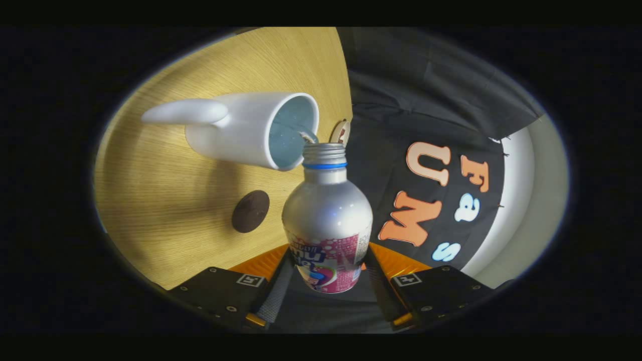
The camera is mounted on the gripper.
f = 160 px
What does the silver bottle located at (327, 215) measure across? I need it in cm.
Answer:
~6.3 centimeters
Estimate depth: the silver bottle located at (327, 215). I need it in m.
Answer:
~0.095 meters
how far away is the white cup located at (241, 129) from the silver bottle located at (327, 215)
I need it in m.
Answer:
~0.082 meters
